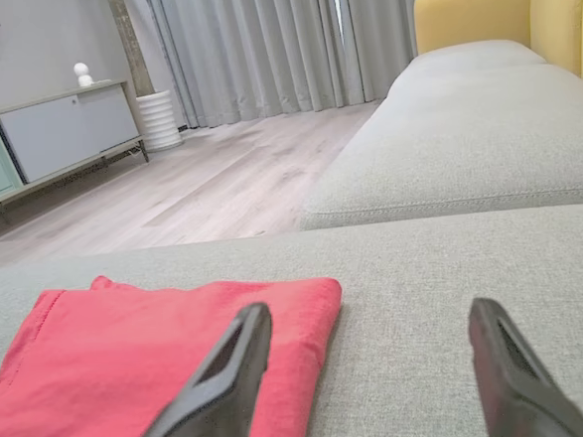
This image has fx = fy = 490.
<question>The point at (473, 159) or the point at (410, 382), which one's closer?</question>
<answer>the point at (410, 382)</answer>
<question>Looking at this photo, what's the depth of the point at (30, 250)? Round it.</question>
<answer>approx. 7 feet</answer>
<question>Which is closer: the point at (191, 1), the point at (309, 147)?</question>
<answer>the point at (309, 147)</answer>
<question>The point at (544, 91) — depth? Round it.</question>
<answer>approx. 3 feet</answer>
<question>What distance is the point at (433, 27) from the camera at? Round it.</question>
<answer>approx. 9 feet</answer>
